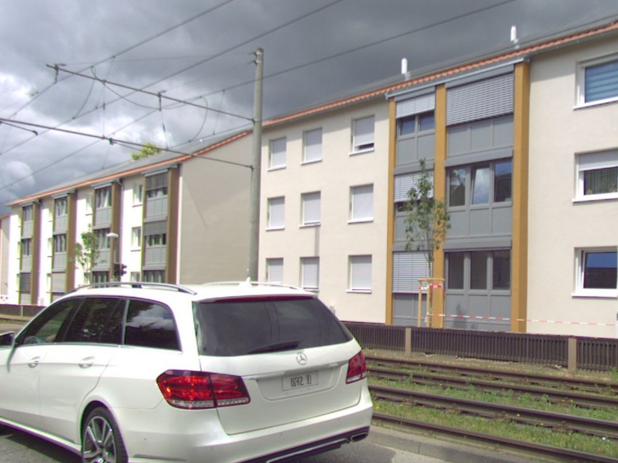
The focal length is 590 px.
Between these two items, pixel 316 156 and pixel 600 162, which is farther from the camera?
pixel 316 156

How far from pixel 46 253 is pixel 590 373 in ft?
149

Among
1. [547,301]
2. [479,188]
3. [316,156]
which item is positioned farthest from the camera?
[316,156]

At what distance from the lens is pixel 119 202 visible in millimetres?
38432

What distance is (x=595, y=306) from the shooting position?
15252 mm

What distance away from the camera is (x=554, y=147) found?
16664 mm

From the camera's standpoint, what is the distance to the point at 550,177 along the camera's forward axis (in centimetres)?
1666

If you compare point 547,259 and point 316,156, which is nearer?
point 547,259

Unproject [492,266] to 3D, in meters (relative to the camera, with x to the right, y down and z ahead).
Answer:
(5.67, 1.04, 17.48)

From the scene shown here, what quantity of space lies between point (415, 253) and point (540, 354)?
30.1 ft

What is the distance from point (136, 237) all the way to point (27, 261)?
1682cm

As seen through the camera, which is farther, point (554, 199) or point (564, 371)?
point (554, 199)

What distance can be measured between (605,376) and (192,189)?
2676 cm

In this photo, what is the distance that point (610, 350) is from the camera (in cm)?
971

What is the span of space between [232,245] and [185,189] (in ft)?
13.5

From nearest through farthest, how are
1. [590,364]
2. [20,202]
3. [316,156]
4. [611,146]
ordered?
[590,364]
[611,146]
[316,156]
[20,202]

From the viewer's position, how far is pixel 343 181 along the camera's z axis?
2340cm

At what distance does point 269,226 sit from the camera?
88.9ft

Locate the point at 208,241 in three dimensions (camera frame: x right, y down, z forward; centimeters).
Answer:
(-545, 60, 3382)

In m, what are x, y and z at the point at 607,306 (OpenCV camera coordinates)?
(8.15, 1.96, 14.99)

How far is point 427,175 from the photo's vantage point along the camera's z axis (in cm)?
1672

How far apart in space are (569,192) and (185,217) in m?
21.9

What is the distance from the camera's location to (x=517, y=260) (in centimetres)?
1671
